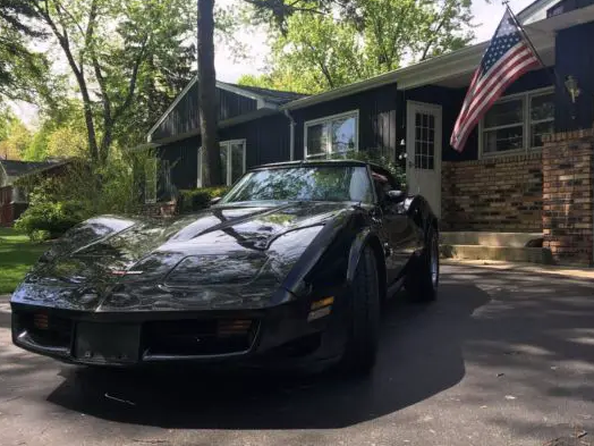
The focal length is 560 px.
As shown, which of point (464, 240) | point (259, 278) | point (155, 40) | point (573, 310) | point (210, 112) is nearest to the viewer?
point (259, 278)

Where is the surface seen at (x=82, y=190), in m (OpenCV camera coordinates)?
(-5.38, -0.82, 13.76)

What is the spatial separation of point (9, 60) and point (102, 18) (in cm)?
664

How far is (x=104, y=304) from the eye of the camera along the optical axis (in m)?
2.51

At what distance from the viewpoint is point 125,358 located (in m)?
2.43

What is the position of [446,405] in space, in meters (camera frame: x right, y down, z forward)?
(0.71, 0.87, 2.66)

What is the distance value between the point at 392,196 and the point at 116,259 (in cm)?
210

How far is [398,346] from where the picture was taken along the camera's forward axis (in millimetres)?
3712

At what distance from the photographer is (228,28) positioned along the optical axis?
26.4 meters

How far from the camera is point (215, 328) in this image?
8.03 ft

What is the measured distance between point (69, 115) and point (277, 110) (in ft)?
50.6

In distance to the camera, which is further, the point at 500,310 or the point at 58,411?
the point at 500,310

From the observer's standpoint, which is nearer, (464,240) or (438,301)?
(438,301)

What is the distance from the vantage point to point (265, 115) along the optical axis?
1514 centimetres

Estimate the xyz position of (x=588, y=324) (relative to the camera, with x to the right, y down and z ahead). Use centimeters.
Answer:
(220, 76, 426)

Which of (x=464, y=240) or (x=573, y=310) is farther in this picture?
(x=464, y=240)

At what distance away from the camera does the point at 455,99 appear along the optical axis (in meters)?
11.9

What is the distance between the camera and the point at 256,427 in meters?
2.41

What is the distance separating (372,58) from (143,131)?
14248 millimetres

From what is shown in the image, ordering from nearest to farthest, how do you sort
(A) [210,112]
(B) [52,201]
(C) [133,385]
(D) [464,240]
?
(C) [133,385] < (D) [464,240] < (A) [210,112] < (B) [52,201]

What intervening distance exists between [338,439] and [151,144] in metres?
18.9

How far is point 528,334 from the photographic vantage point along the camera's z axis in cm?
400

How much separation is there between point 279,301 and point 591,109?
705cm
